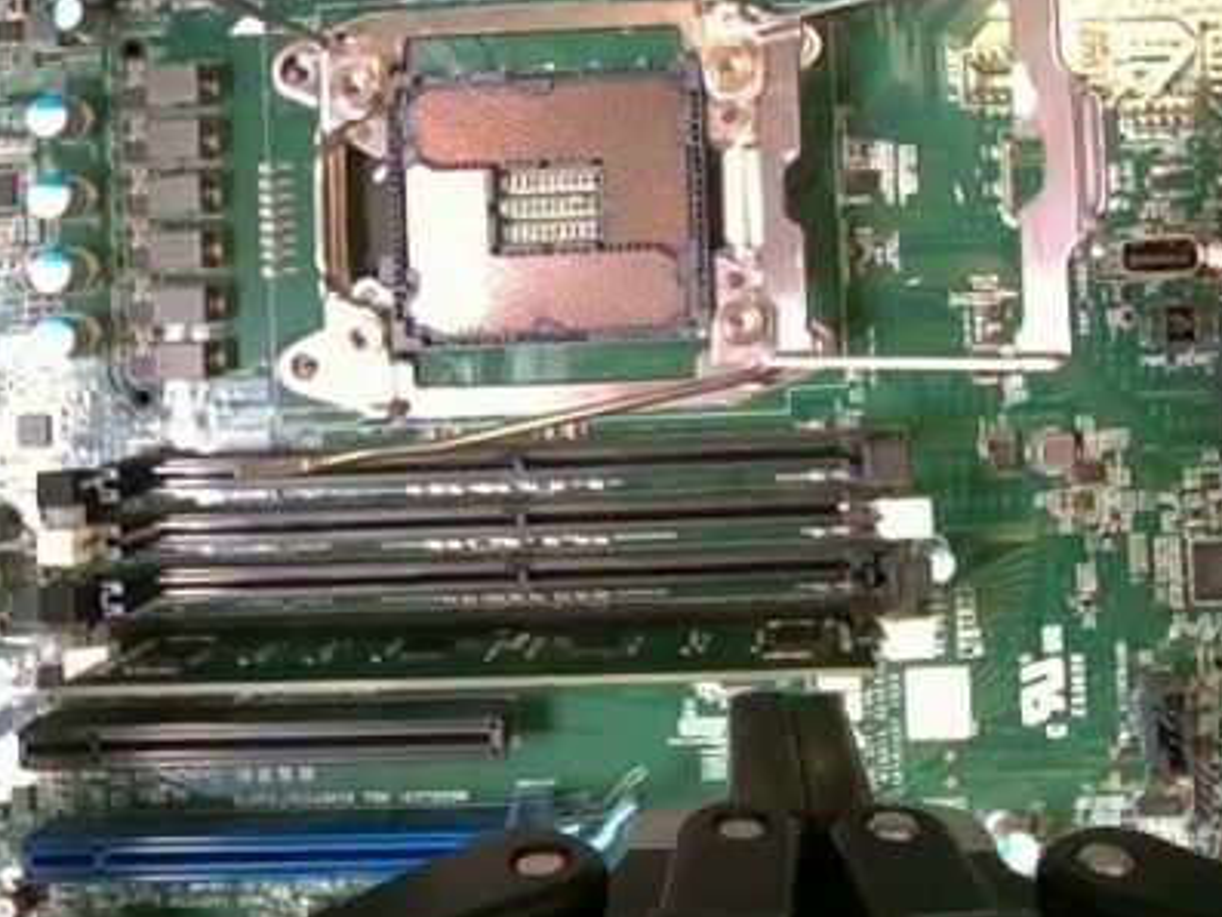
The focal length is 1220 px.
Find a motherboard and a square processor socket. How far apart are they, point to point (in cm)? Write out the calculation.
Motherboard: pixel (303, 429), depth ≈ 22.8 cm
Square processor socket: pixel (555, 189), depth ≈ 22.6 cm
Offset in the image plane ≈ 6.6 cm
Depth offset = 22.8 - 22.6 = 0.2 cm
Distance = √(offset in the image plane² + depth offset²) = √(6.6² + 0.2²) = 6.6 cm
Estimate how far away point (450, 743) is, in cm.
21.9
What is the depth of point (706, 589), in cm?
22.4
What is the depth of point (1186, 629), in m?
0.221
